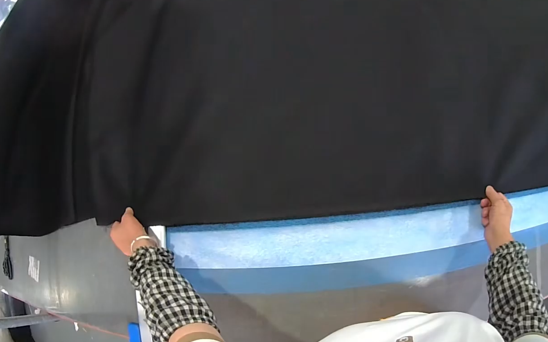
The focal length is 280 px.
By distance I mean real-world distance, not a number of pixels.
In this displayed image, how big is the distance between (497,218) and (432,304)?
0.222 meters

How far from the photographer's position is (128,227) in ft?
1.725

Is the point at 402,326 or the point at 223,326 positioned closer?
the point at 402,326

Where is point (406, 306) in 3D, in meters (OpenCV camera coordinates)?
(0.266, 0.272, 0.463)

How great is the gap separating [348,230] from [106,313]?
2.189 feet

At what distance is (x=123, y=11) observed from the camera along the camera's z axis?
84.1cm

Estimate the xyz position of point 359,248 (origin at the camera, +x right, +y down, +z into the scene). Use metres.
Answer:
(0.170, 0.155, 0.520)

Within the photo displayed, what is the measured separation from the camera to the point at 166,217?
1.934 feet

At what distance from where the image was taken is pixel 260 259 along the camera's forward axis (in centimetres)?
54.2

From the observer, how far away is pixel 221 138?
0.606 metres

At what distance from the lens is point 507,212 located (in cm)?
41.7

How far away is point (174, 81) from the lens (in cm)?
66.7

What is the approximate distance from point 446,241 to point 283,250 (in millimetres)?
352

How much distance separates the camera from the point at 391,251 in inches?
19.81

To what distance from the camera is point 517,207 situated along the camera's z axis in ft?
1.537

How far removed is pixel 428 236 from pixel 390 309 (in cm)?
17.0

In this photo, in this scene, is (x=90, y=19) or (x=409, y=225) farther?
(x=90, y=19)

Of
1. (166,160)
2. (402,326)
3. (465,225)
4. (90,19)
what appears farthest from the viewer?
(90,19)

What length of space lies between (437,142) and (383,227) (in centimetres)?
22.1

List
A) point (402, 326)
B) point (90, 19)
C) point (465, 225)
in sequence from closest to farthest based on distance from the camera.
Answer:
point (402, 326)
point (465, 225)
point (90, 19)

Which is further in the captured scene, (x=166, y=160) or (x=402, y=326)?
(x=166, y=160)

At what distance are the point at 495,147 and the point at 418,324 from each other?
491 mm

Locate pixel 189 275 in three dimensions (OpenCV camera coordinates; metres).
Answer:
(-0.186, 0.229, 0.559)
